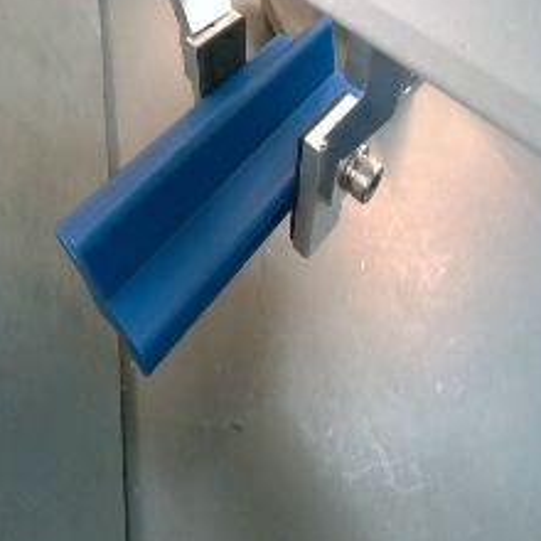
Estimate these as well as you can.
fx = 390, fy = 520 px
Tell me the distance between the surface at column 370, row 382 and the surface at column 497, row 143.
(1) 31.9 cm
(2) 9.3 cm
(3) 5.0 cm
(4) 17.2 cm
(4)
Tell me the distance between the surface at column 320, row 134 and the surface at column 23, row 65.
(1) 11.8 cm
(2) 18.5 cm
(2)
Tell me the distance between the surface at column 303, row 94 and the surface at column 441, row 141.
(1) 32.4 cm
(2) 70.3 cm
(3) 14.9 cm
(3)
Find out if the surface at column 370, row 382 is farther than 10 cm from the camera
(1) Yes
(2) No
(1)
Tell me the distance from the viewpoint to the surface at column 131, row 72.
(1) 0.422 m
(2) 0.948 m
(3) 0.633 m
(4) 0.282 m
(4)
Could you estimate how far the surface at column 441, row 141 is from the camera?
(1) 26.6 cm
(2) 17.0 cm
(1)
